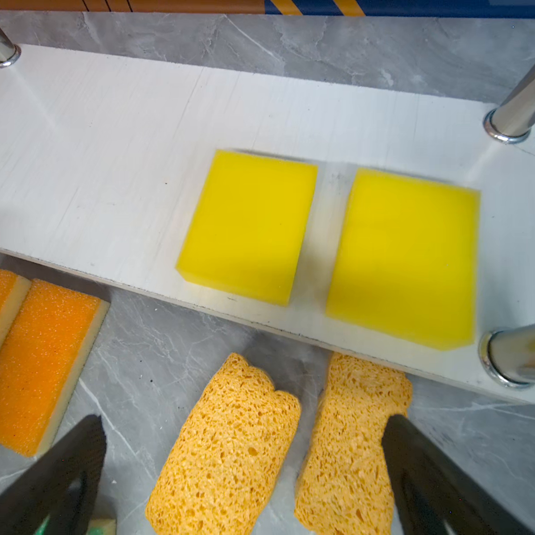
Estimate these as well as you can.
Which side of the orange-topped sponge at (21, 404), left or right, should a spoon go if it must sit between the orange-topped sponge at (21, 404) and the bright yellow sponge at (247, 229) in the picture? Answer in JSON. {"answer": "right"}
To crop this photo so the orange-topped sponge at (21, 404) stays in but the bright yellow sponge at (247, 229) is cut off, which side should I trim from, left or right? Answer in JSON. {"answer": "right"}
